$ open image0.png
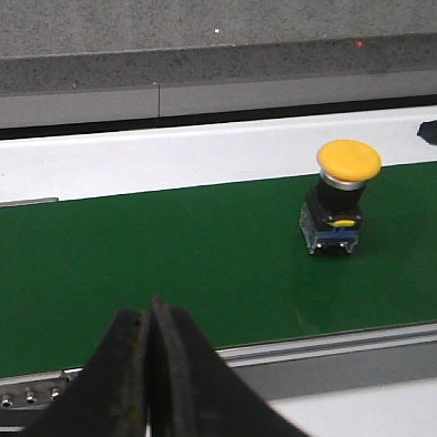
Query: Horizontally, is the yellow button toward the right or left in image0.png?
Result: right
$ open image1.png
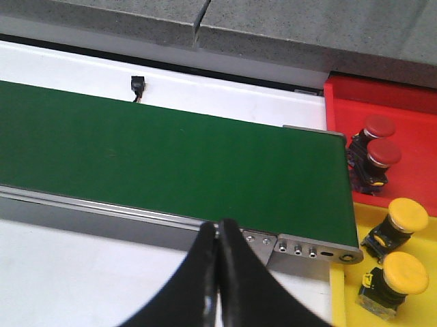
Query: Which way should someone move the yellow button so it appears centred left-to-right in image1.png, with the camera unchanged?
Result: left
